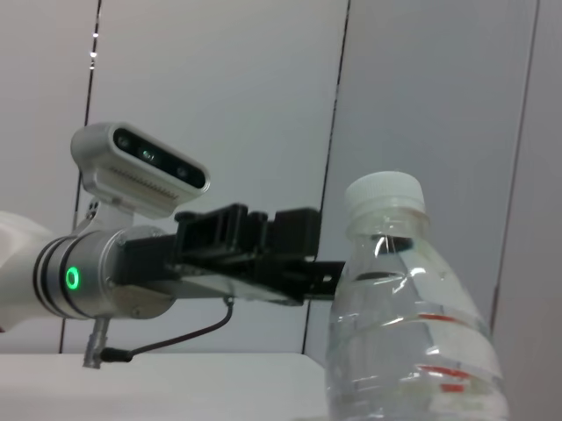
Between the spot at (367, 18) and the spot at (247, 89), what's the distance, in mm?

230 mm

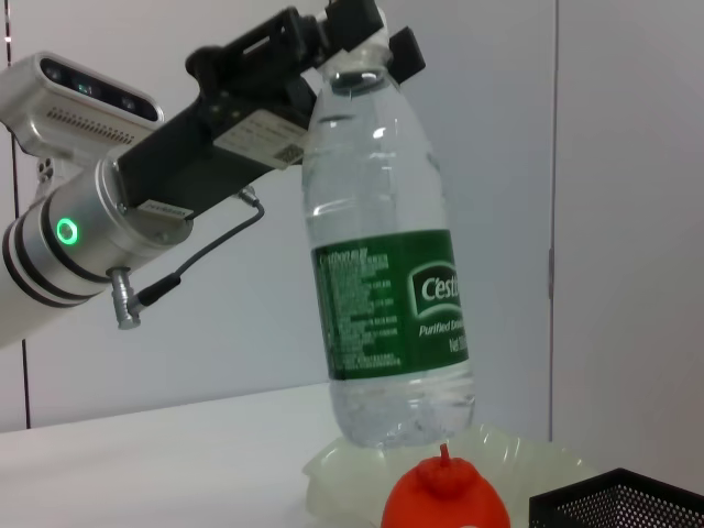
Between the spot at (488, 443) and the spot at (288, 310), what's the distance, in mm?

427 mm

